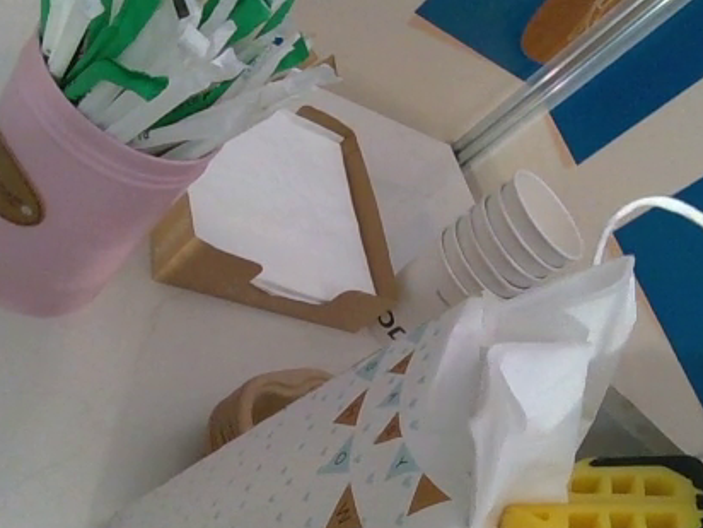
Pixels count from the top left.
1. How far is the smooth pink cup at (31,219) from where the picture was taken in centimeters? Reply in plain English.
Depth: 34.6 cm.
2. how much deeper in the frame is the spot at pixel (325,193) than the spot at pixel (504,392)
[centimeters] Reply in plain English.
Approximately 42.9 cm.
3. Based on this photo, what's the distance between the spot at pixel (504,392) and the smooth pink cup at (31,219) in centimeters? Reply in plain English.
Around 26.5 cm, point to point.
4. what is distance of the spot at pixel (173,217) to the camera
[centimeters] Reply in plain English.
It's roughly 48.2 cm from the lens.
